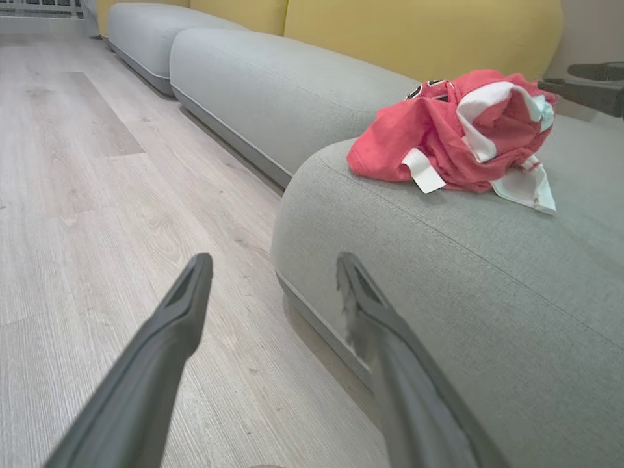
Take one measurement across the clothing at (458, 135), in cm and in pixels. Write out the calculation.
Real size ≈ 14.9 cm
Opposite edges: (450, 189), (469, 72)
Size in pixels = √((469 - 450)² + (189 - 72)²) = 119 px
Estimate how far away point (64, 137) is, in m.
1.167
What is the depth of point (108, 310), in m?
0.604
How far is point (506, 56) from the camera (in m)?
0.949
